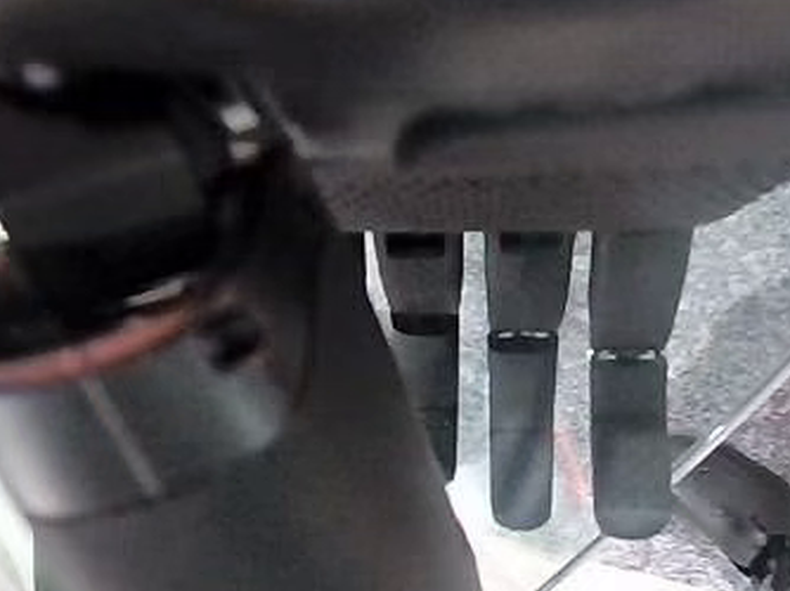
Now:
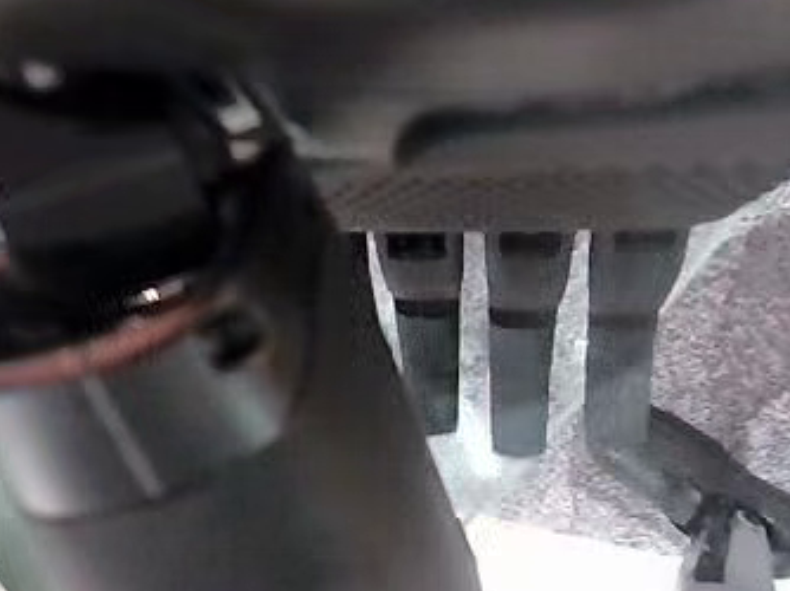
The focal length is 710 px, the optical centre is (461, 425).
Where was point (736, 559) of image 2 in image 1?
out of view
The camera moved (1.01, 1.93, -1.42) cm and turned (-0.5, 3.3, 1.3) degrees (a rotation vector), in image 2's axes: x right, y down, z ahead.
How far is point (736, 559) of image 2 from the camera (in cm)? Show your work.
Same point in image 1: out of view, so can't triangulate
Estimated depth: about 51.8 cm
